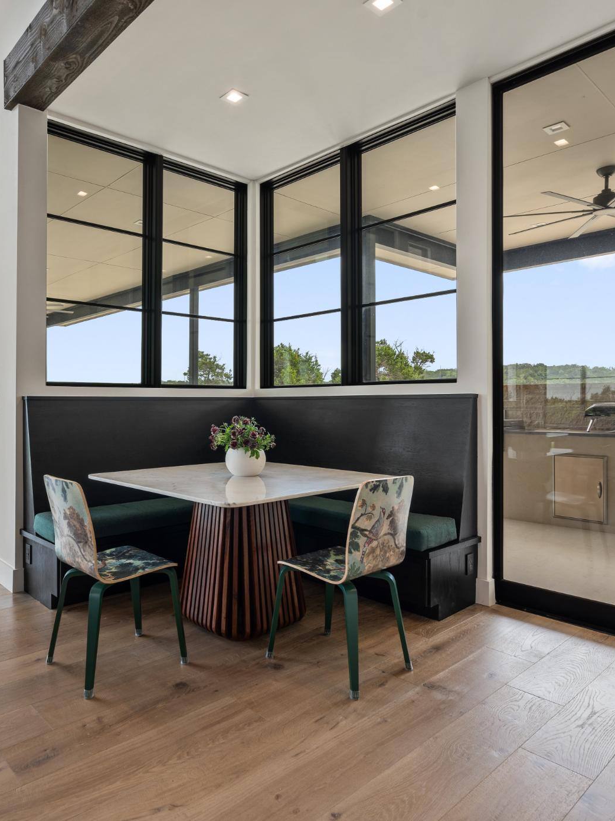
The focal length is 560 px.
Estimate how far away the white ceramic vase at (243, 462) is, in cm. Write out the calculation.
Edges: (225, 462), (266, 462)
Real span ≈ 20.9 cm
Apparent span = 266 - 225 = 41 px
Depth = focal length × real span / apparent span = 560 × 20.9 / 41 = 285.5 cm
